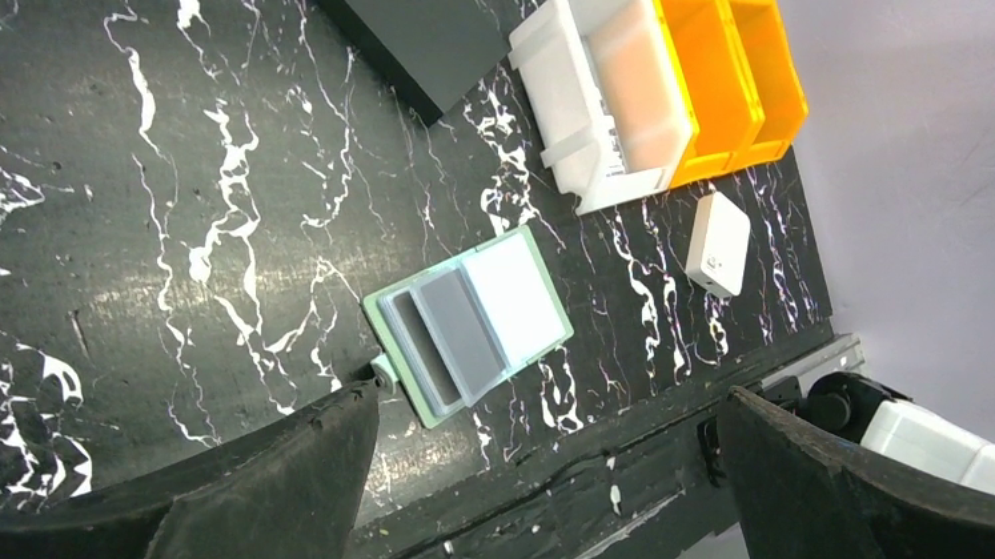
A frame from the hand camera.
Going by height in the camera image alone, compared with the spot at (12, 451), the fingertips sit higher.
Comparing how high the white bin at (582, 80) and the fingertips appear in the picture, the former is higher.
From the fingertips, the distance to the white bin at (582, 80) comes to 36.8 centimetres.
